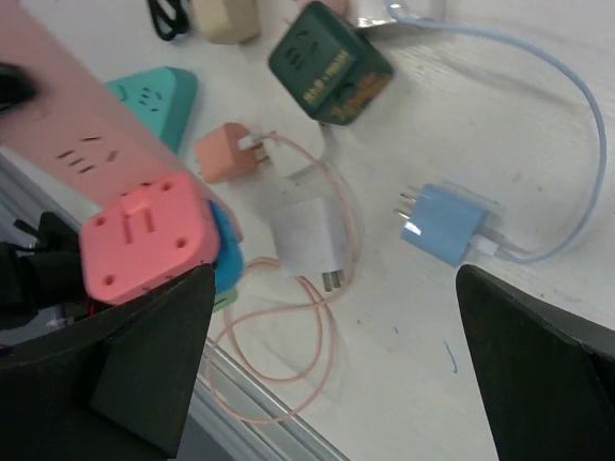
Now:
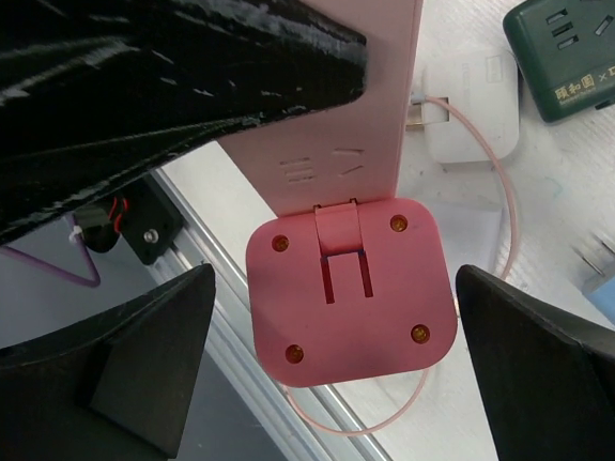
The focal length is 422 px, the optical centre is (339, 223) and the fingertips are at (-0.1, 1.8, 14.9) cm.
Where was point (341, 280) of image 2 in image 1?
[135, 228]
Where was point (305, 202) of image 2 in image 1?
[114, 194]
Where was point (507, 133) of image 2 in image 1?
[317, 140]
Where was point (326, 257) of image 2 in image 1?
[126, 219]
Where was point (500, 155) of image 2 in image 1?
[317, 157]
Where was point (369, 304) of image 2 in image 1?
[151, 236]
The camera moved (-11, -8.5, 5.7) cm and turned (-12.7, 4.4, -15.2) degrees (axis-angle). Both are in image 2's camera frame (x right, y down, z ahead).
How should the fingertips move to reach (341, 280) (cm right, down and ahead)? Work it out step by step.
In image 1: (135, 228)
Lens distortion: small
Corrected for the turn = (135, 228) rotated by (12.7, -4.4, 15.2) degrees = (104, 69)
Shift in x = 104 - 341 = -237 px
Pixels from centre = 104 - 339 = -235 px
Depth = (focal length · move right - pixels from centre · move ahead) / shift = (422 · (-11) - (-235) · 5.7) / (-237) = (-4642 - (-1339.5)) / (-237) = -3302.5 / (-237) = 13.9 cm
Right of the camera = (x - centre x) · depth / focal length = (341 - 339) · 13.9 / 422 = 0.1 cm
Down from the camera = (y - centre y) · depth / focal length = (280 - 223) · 13.9 / 422 = 1.9 cm
From the fingertips = (right, down, depth) - fingertips = (0.1, 1.9, 13.9) - (-0.1, 1.8, 14.9) = (0.2, 0.1, -1.0) cm
Between the fingers? yes
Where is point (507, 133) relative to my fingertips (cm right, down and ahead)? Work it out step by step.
In image 1: (317, 140)
Lens distortion: small
Corrected for the turn = (317, 140) rotated by (12.7, -4.4, 15.2) degrees = (319, 29)
Shift in x = 319 - 507 = -188 px
Pixels from centre = 319 - 339 = -20 px
Depth = (focal length · move right - pixels from centre · move ahead) / shift = (422 · (-11) - (-20) · 5.7) / (-188) = (-4642 - (-114)) / (-188) = -4528 / (-188) = 24.1 cm
Right of the camera = (x - centre x) · depth / focal length = (507 - 339) · 24.1 / 422 = 9.6 cm
Down from the camera = (y - centre y) · depth / focal length = (133 - 223) · 24.1 / 422 = -5.1 cm
From the fingertips = (right, down, depth) - fingertips = (9.6, -5.1, 24.1) - (-0.1, 1.8, 14.9) = (9.7, -6.9, 9.2) cm
Between the fingers? no
